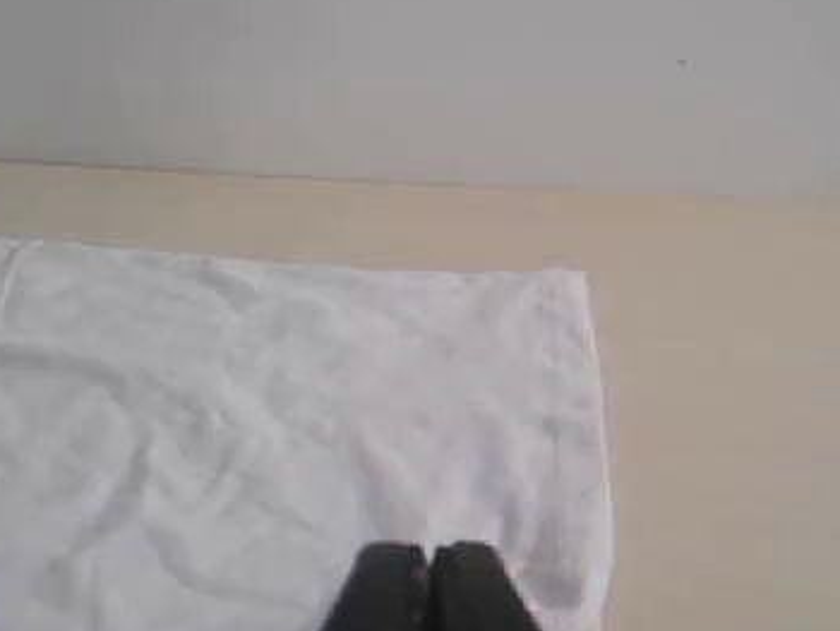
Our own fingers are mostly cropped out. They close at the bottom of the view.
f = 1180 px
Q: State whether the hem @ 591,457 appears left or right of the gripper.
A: Right for the hem @ 591,457.
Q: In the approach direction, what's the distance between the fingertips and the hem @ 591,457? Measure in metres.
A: The hem @ 591,457 is 0.312 m ahead.
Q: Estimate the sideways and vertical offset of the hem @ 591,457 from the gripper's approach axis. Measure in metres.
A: The gripper should go 0.070 m to the right and 0.148 m down.
